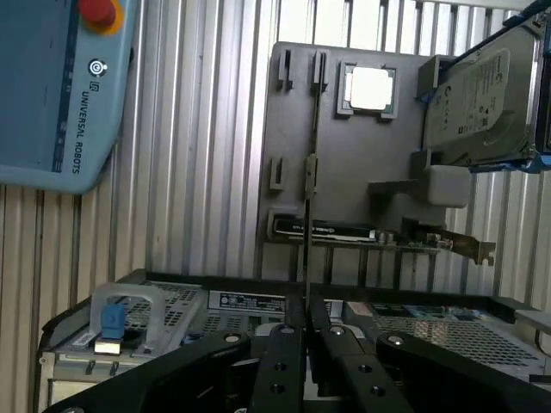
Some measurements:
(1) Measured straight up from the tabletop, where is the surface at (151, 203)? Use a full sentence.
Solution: Relative to the tabletop, the height of the surface at (151, 203) is 0 mm.
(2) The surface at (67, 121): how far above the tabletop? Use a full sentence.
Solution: Measured up from the tabletop, the surface at (67, 121) is at 37 mm.
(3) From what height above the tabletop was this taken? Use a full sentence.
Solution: The camera is 372 mm above the tabletop.
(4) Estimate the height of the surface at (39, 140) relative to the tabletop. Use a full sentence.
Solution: Relative to the tabletop, the height of the surface at (39, 140) is 34 mm.
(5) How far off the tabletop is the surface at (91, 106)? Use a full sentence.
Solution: Measured up from the tabletop, the surface at (91, 106) is at 39 mm.
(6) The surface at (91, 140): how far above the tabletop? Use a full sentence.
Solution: Relative to the tabletop, the height of the surface at (91, 140) is 38 mm.
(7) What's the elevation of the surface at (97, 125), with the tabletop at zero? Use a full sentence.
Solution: Measured up from the tabletop, the surface at (97, 125) is at 39 mm.
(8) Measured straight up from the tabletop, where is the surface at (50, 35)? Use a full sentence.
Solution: Relative to the tabletop, the height of the surface at (50, 35) is 36 mm.
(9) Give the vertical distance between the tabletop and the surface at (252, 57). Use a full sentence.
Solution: Relative to the tabletop, the height of the surface at (252, 57) is 0 mm.
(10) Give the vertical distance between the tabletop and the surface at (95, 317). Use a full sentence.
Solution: The surface at (95, 317) is 144 mm above the tabletop.
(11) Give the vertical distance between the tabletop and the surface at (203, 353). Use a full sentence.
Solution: Measured up from the tabletop, the surface at (203, 353) is at 279 mm.
